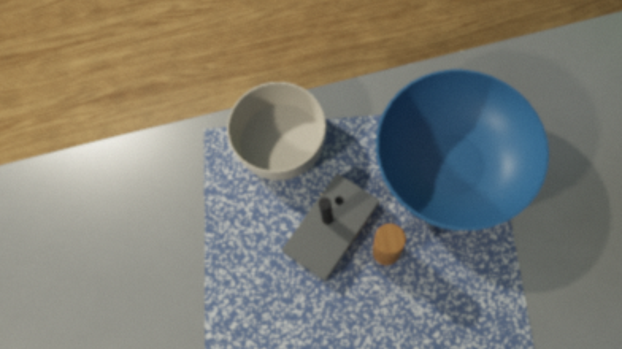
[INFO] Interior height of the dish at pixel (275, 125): 4.5cm
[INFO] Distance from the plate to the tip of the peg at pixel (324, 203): 6.9cm
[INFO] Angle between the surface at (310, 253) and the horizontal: 0°
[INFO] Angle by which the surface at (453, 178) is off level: 0°
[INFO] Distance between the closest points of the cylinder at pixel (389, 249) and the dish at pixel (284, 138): 11.7cm
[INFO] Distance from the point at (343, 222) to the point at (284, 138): 13.6cm
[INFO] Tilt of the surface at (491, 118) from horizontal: 43°
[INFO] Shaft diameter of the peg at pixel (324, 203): 1.3cm
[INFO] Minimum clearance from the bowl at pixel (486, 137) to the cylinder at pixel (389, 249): 2.3cm
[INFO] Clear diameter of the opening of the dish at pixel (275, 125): 11.2cm
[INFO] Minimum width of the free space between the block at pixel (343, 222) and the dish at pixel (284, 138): 3.0cm
